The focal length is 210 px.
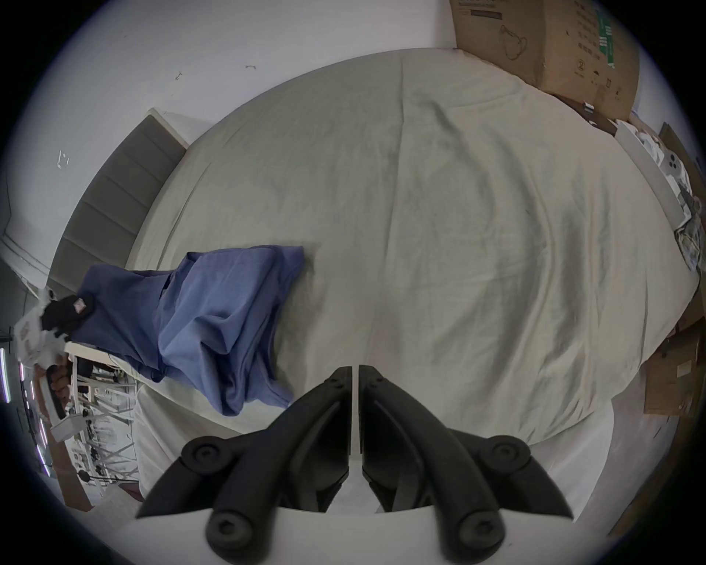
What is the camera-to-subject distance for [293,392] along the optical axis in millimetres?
160

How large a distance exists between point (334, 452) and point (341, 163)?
10.95 inches

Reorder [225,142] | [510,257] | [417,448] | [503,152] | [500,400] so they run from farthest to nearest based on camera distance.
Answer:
[225,142] > [503,152] > [510,257] > [500,400] > [417,448]

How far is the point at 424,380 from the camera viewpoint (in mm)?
135

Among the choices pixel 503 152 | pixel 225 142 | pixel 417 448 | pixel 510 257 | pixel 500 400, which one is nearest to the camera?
pixel 417 448

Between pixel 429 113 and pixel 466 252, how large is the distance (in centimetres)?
24.6

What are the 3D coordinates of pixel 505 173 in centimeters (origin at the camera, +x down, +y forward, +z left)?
(-12.0, 16.7, -16.7)

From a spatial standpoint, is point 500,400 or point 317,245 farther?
point 317,245

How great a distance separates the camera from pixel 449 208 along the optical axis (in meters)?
0.173

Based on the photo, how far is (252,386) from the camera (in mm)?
162

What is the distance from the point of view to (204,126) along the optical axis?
2.416 feet

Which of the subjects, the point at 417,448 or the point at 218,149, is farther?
the point at 218,149

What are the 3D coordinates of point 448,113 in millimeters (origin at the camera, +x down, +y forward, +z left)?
(-256, 225, -144)

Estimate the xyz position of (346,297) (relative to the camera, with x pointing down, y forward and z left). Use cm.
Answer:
(1.2, 17.4, 0.6)

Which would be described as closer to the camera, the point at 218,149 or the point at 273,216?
the point at 273,216

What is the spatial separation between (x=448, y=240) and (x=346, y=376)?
0.450 feet

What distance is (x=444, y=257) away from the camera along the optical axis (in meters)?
0.160

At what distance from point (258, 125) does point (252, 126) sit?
0.034 m

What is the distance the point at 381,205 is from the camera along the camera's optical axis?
0.643ft

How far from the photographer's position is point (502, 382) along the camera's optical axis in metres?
0.115

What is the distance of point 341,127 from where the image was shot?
27.4 centimetres

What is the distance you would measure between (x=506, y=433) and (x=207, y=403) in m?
0.301

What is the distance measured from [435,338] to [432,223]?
3.92 inches
